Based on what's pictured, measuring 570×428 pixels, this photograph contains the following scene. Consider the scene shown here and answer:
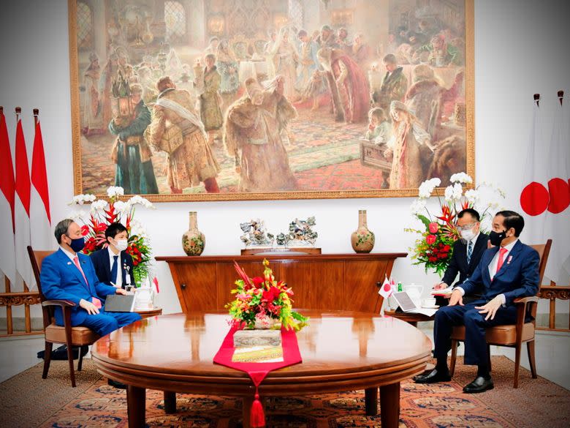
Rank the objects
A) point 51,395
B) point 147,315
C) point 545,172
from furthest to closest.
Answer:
point 545,172 > point 147,315 > point 51,395

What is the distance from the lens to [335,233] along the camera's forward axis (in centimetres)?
756

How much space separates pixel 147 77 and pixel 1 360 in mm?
4057

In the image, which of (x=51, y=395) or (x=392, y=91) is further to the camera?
(x=392, y=91)

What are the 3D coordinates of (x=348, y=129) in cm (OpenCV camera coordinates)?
(88, -115, 746)

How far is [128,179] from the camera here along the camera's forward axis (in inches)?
299

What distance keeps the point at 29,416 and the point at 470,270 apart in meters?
4.13

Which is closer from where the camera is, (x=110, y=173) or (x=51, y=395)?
(x=51, y=395)

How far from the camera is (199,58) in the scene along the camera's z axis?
7.58m

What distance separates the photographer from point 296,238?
7.17m

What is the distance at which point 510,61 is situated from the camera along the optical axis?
24.2 ft

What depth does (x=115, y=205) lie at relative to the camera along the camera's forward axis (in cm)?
643

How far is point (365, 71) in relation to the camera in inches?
293

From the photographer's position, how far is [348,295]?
272 inches

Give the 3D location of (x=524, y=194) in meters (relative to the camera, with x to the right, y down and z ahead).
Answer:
(3.18, -0.26, 7.20)

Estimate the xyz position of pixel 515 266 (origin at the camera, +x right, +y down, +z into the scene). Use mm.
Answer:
(1984, 453, 4668)

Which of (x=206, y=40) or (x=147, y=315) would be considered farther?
(x=206, y=40)

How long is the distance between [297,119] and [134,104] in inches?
90.5

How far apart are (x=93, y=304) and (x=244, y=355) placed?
8.42ft

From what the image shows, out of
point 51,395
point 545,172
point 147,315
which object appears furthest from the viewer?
point 545,172

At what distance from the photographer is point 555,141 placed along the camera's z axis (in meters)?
7.10

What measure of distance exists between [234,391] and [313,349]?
2.11 feet

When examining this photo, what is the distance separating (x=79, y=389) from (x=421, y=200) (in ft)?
13.8
